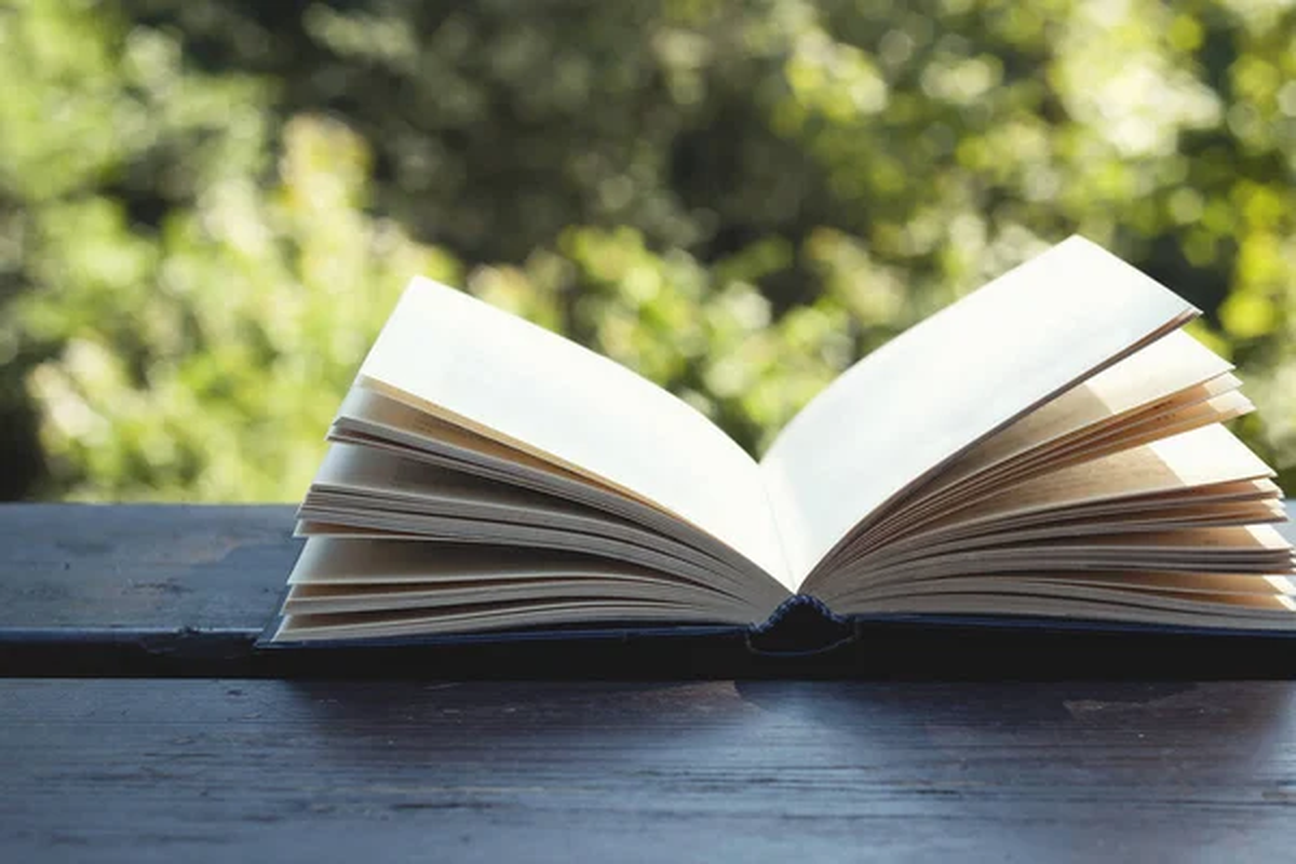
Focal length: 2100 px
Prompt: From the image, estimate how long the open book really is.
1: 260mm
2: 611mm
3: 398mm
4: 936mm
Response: 1: 260mm

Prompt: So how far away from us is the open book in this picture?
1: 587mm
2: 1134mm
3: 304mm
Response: 1: 587mm

